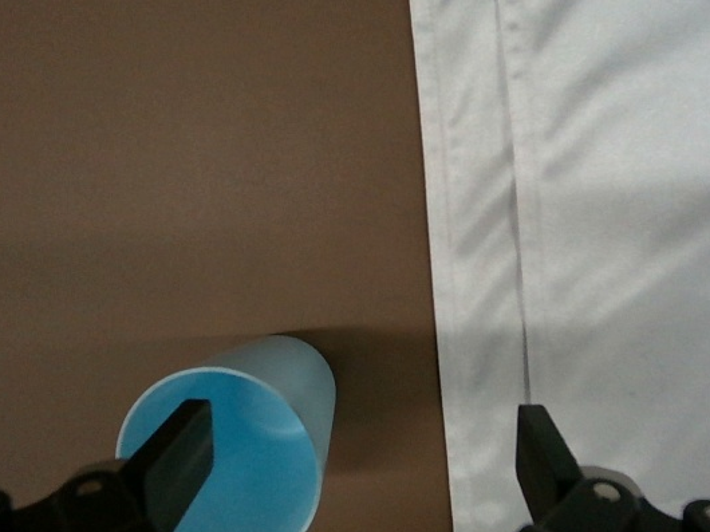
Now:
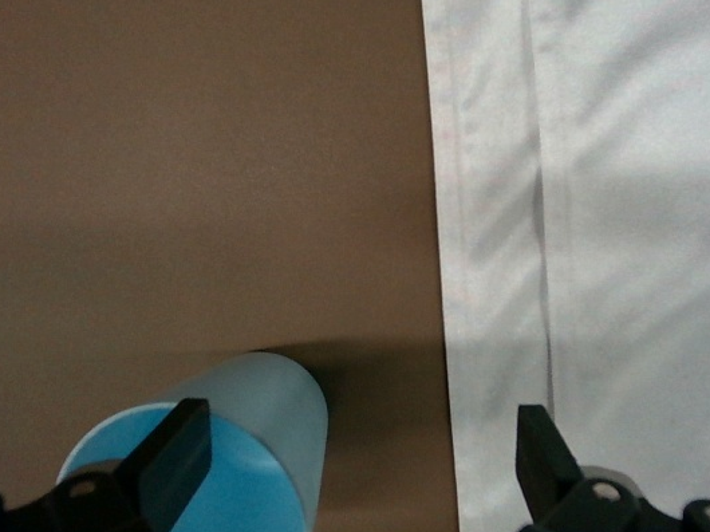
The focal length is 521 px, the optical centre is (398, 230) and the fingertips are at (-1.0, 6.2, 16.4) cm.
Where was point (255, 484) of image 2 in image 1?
[278, 451]
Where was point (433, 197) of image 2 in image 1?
[424, 202]
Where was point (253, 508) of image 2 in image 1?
[277, 473]
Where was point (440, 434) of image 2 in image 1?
[432, 405]
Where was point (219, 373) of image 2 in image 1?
[241, 353]
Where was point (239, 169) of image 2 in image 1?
[259, 179]
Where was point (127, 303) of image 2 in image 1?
[162, 294]
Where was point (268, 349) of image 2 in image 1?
[284, 332]
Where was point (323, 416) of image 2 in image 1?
[332, 389]
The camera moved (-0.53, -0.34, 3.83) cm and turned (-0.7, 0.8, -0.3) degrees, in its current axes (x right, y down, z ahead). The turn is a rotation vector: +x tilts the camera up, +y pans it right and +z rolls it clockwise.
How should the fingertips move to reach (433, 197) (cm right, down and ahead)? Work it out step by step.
Match in image 1: (424, 202)
Lens distortion: small
Without the rotation = (424, 202) rotated by (0.7, -0.8, 0.3) degrees = (417, 196)
Shift in x = 417 − 433 = -16 px
Pixels from centre = 417 − 398 = 19 px
Depth = (focal length × move right − pixels from centre × move ahead) / shift = (521 × (-0.53) − 19 × 3.83) / (-16) = (-276.13 − 72.77) / (-16) = -348.9 / (-16) = 21.8 cm
Right of the camera = (x − centre x) × depth / focal length = (433 − 398) × 21.8 / 521 = 1.5 cm
Down from the camera = (y − centre y) × depth / focal length = (197 − 230) × 21.8 / 521 = -1.4 cm
From the fingertips = (right, down, depth) − fingertips = (1.5, -1.4, 21.8) − (-1.0, 6.2, 16.4) = (2.5, -7.6, 5.4) cm
Between the fingers? no
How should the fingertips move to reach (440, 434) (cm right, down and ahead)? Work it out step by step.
Match in image 1: (432, 405)
Lens distortion: small
Without the rotation = (432, 405) rotated by (0.7, -0.8, 0.3) degrees = (424, 398)
Shift in y = 398 − 434 = -36 px
Pixels from centre = 398 − 230 = 168 px
Depth = (focal length × move down − pixels from centre × move ahead) / shift = (521 × (-0.34) − 168 × 3.83) / (-36) = (-177.14 − 643.44) / (-36) = -820.58 / (-36) = 22.8 cm
Right of the camera = (x − centre x) × depth / focal length = (440 − 398) × 22.8 / 521 = 1.8 cm
Down from the camera = (y − centre y) × depth / focal length = (434 − 230) × 22.8 / 521 = 8.9 cm
From the fingertips = (right, down, depth) − fingertips = (1.8, 8.9, 22.8) − (-1.0, 6.2, 16.4) = (2.8, 2.7, 6.4) cm
Between the fingers? no
